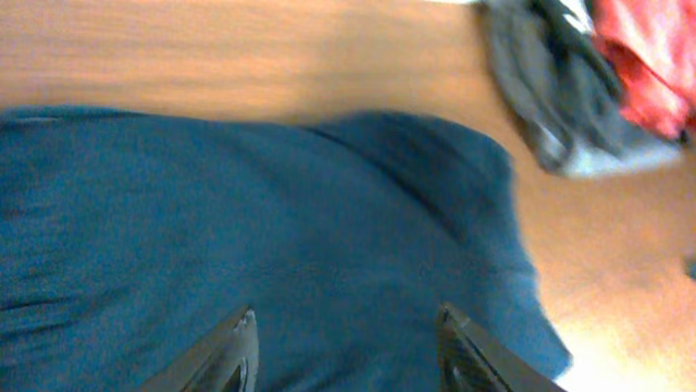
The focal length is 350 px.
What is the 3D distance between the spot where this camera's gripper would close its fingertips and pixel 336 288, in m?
0.182

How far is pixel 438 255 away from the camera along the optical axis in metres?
0.312

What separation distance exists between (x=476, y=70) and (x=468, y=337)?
0.431 m

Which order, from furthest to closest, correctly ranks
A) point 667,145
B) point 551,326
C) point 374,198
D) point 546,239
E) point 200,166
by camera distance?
point 667,145, point 546,239, point 551,326, point 374,198, point 200,166

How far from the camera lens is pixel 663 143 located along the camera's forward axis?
1.570 ft

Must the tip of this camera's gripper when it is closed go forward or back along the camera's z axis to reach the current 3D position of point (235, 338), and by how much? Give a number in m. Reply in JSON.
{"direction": "back", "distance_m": 0.019}

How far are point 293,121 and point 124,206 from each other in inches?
5.90

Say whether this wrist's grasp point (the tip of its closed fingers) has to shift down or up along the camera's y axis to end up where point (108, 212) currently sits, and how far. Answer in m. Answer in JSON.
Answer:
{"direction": "up", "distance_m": 0.023}

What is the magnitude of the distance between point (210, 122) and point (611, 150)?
0.449 m

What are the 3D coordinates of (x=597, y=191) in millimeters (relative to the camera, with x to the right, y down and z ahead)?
(322, -7, 455)

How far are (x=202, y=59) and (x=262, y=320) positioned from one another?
224 mm

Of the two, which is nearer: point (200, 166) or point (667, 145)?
point (200, 166)

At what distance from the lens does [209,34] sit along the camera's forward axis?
315 mm

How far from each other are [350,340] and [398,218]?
4.33 inches

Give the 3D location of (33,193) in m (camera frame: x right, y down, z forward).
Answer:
(-0.200, -0.002, 0.221)

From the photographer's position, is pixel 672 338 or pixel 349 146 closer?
pixel 349 146

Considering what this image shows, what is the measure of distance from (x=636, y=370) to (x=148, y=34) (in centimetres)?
58.9

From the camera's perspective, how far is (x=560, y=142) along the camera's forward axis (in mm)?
410

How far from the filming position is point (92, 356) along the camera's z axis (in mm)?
209

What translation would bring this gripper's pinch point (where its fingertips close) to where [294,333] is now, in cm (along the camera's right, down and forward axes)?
(-3.9, 6.4, 15.7)

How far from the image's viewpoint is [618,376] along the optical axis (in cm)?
37.0

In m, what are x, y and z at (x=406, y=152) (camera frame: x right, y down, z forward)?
(0.053, -0.041, 0.329)

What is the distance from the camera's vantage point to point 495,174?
0.350 meters

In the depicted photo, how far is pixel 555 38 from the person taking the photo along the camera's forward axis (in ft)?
1.353

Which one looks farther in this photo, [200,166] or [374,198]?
[374,198]

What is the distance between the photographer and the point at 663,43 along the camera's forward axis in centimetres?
38.1

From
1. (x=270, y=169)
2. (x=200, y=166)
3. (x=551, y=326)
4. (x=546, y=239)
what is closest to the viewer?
(x=200, y=166)
